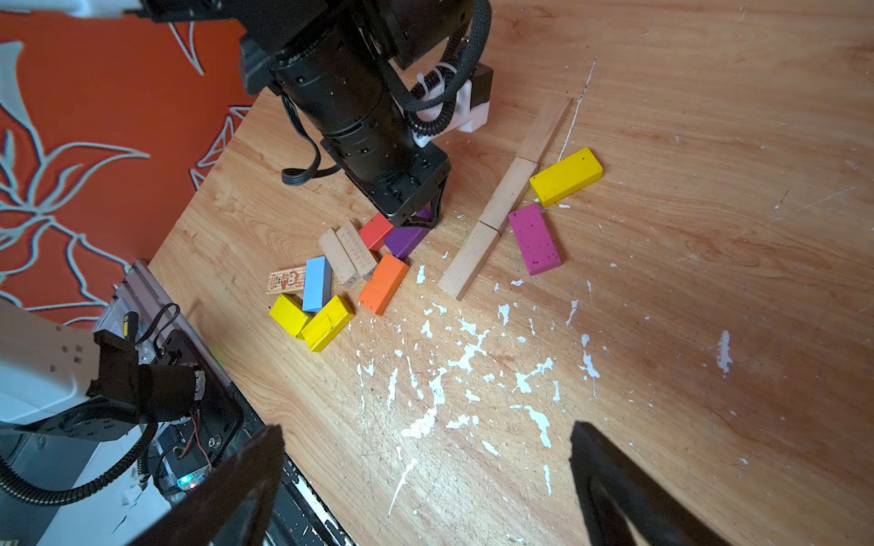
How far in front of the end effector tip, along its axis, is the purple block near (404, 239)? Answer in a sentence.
It's 0.254 m.

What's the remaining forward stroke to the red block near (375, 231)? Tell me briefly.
Around 0.273 m to go.

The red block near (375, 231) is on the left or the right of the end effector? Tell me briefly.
Left, that's it.

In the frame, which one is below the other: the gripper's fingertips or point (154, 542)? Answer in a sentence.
In the frame, point (154, 542) is below the gripper's fingertips.

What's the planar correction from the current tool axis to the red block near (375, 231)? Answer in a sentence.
To center the red block near (375, 231) on the tool axis, the gripper moves 0.063 m to the left and 0.037 m down.

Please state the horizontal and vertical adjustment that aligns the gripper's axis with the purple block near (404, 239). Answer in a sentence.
Move the gripper 0.028 m to the left and 0.039 m down.

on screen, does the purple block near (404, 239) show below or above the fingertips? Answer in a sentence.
In the shot, the purple block near (404, 239) is above the fingertips.

